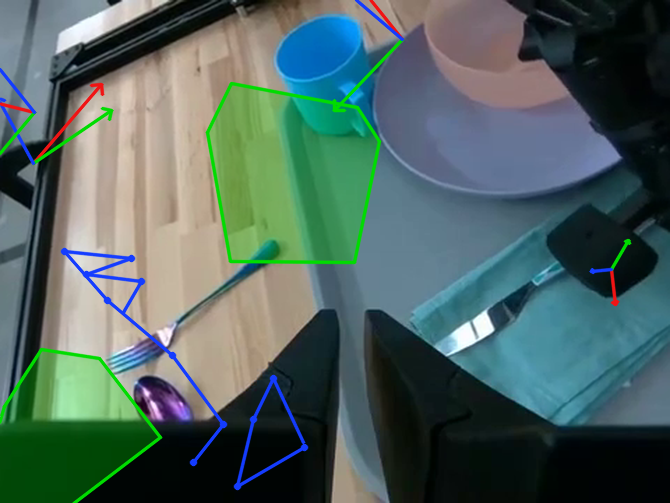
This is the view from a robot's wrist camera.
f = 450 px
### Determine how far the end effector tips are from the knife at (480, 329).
Something like 267mm.

